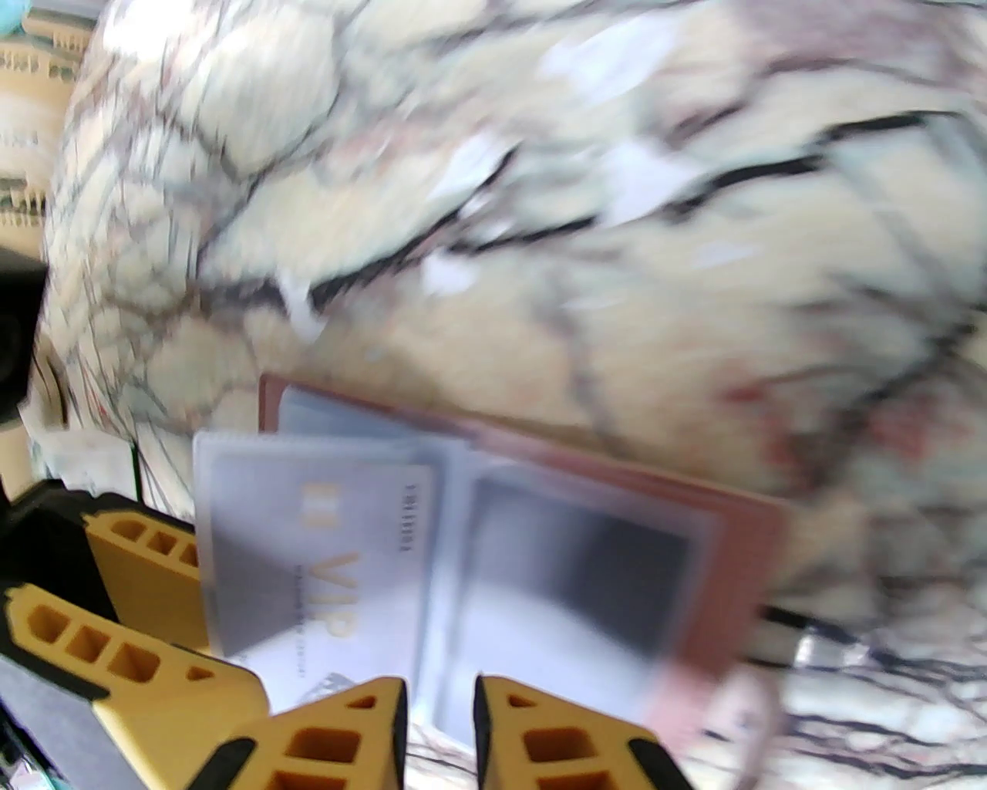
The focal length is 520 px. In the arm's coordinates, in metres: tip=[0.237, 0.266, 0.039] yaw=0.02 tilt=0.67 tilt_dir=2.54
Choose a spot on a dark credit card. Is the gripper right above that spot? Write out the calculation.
Dark credit card: at (577, 571)
Going straight down, the gripper lands at: (525, 594)
Error right in the picture ≈ 0.012 m
Error up in the picture ≈ 0.009 m
Picture right, in the arm's axes = (cos(yaw), sin(yaw)) = (cos(0.02), sin(0.02)) = (1.000, 0.020)
Picture up, in the arm's axes = (-sin(yaw), cos(yaw)) = (-0.020, 1.000)
Move = error right · picture right + error up · picture up = 0.012 · (1.000, 0.020) + 0.009 · (-0.020, 1.000) = (0.012, 0.009) m
Target = tip + move = (0.237, 0.266) + (0.012, 0.009) = (0.249, 0.275) m
Distance to move = √(0.012² + 0.009²) = 0.015 m
Lined up (within 0.02 m)? 0.015 < 0.02, so yes
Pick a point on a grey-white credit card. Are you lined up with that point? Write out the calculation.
Grey-white credit card: at (307, 554)
Going straight down, the gripper lands at: (525, 594)
Error right in the picture ≈ -0.044 m
Error up in the picture ≈ 0.010 m
Picture right, in the arm's axes = (cos(yaw), sin(yaw)) = (cos(0.02), sin(0.02)) = (1.000, 0.020)
Picture up, in the arm's axes = (-sin(yaw), cos(yaw)) = (-0.020, 1.000)
Move = error right · picture right + error up · picture up = -0.044 · (1.000, 0.020) + 0.010 · (-0.020, 1.000) = (-0.044, 0.009) m
Target = tip + move = (0.237, 0.266) + (-0.044, 0.009) = (0.193, 0.275) m
Distance to move = √((-0.044)² + 0.009²) = 0.045 m
Lined up (within 0.02 m)? 0.045 ≥ 0.02, so no
